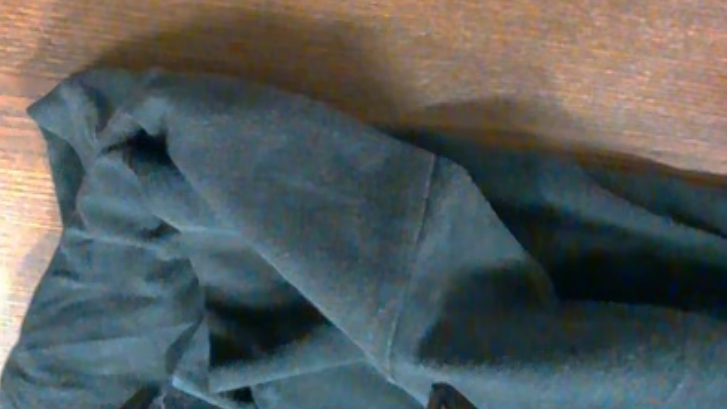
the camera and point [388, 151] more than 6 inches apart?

yes

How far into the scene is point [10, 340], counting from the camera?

9.0 inches

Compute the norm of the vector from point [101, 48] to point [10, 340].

4.9 inches

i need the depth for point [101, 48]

8.2 inches

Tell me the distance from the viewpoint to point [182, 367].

8.9 inches

